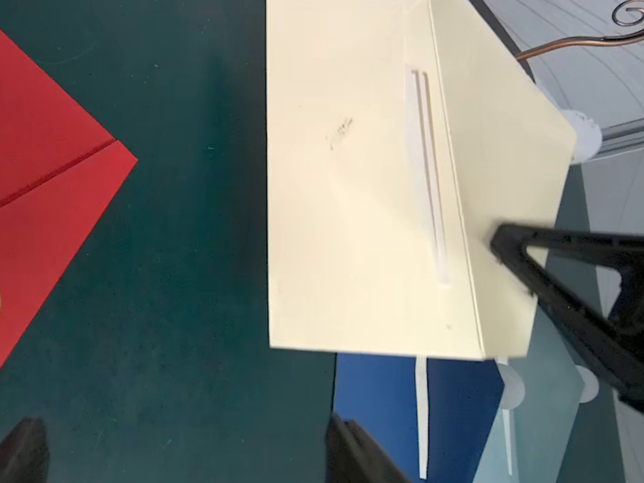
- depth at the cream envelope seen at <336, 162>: 10.4 inches.
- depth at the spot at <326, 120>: 10.5 inches.
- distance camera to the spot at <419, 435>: 15.8 inches.
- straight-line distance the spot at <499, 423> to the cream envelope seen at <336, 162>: 13.3 inches.
